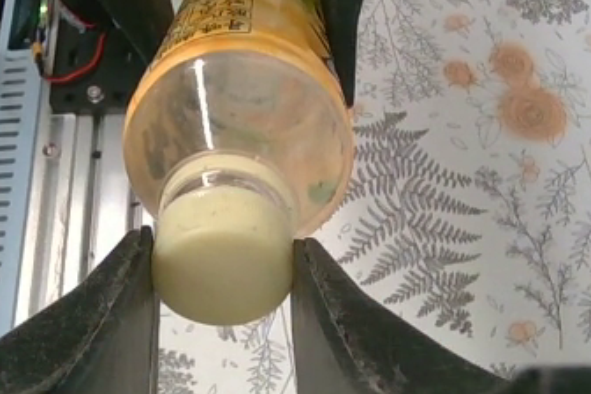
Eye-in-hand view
**Question:** For my lab report, what is the width of the pale whitish cap at <224, 236>? I need it in cm. A rough figure will do. Reply in plain English.
**Answer:** Width-wise, the pale whitish cap at <224, 236> comes in at 3 cm.

